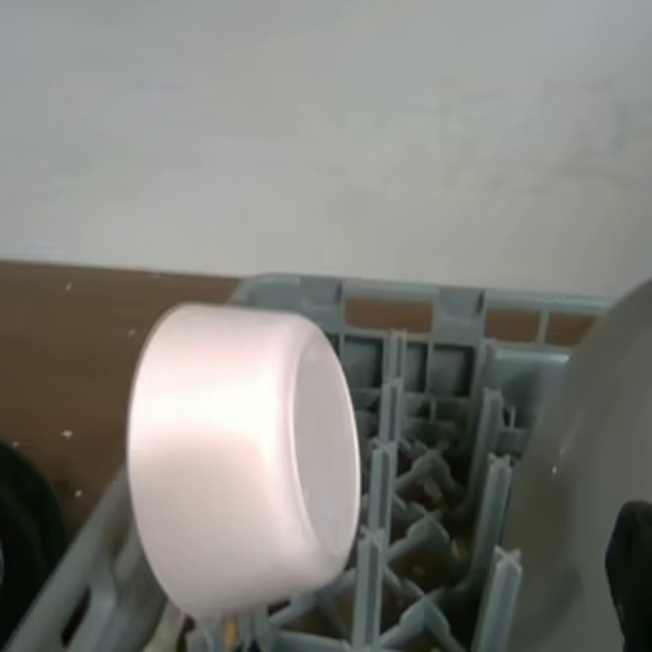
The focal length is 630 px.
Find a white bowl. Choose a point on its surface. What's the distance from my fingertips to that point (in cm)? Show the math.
Where the fingertips would meet: at (292, 531), depth ≈ 9.5 cm
White bowl: at (242, 429), depth ≈ 17.9 cm
Forward = object depth - fingertip depth = 17.9 - 9.5 = 8.4 cm
Right of the fingertips ≈ -1.4 cm
Down from the fingertips ≈ 0.2 cm
Straight-line distance = sqrt(forward^2 + right^2 + down^2) = sqrt(8.4^2 + (-1.4)^2 + 0.2^2) = 8.5 cm
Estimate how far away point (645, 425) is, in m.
0.268
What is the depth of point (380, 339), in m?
0.459
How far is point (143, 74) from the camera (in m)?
0.617
